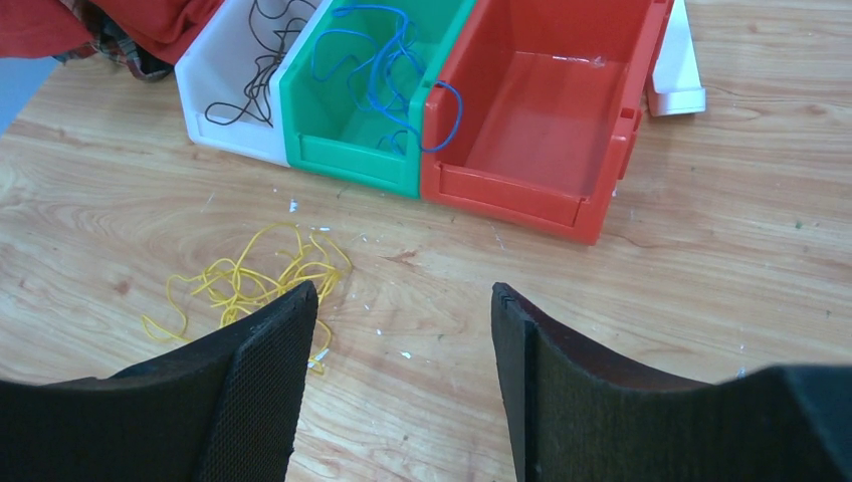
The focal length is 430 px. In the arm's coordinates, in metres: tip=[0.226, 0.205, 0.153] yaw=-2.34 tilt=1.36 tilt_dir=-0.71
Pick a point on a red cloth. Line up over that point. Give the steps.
Red cloth: pixel (42, 30)
Spot straight below the gripper: (472, 372)
Error right in the image ≈ -0.297 m
Error up in the image ≈ 0.245 m
Image right, in the arm's axes = (cos(yaw), sin(yaw)) = (cos(-2.34), sin(-2.34)) = (-0.696, -0.718)
Image up, in the arm's axes = (-sin(yaw), cos(yaw)) = (0.718, -0.696)
Move = error right × image right + error up × image up = -0.297 × (-0.696, -0.718) + 0.245 × (0.718, -0.696) = (0.383, 0.043) m
Target = tip + move = (0.226, 0.205) + (0.383, 0.043) = (0.609, 0.248) m
Distance to move = √(0.383² + 0.043²) = 0.385 m
Lined up to begin with (within 0.02 m)? 0.385 ≥ 0.02, so no
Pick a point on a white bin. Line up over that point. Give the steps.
White bin: pixel (214, 69)
Spot straight below the gripper: (472, 372)
Error right in the image ≈ -0.209 m
Error up in the image ≈ 0.264 m
Image right, in the arm's axes = (cos(yaw), sin(yaw)) = (cos(-2.34), sin(-2.34)) = (-0.696, -0.718)
Image up, in the arm's axes = (-sin(yaw), cos(yaw)) = (0.718, -0.696)
Move = error right × image right + error up × image up = -0.209 × (-0.696, -0.718) + 0.264 × (0.718, -0.696) = (0.335, -0.034) m
Target = tip + move = (0.226, 0.205) + (0.335, -0.034) = (0.561, 0.171) m
Distance to move = √(0.335² + (-0.034)²) = 0.337 m
Lined up to begin with (within 0.02 m)? 0.337 ≥ 0.02, so no
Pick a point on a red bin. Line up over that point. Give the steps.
Red bin: pixel (549, 65)
Spot straight below the gripper: (472, 372)
Error right in the image ≈ 0.080 m
Error up in the image ≈ 0.240 m
Image right, in the arm's axes = (cos(yaw), sin(yaw)) = (cos(-2.34), sin(-2.34)) = (-0.696, -0.718)
Image up, in the arm's axes = (-sin(yaw), cos(yaw)) = (0.718, -0.696)
Move = error right × image right + error up × image up = 0.080 × (-0.696, -0.718) + 0.240 × (0.718, -0.696) = (0.117, -0.224) m
Target = tip + move = (0.226, 0.205) + (0.117, -0.224) = (0.343, -0.019) m
Distance to move = √(0.117² + (-0.224)²) = 0.253 m
Lined up to begin with (within 0.02 m)? 0.253 ≥ 0.02, so no
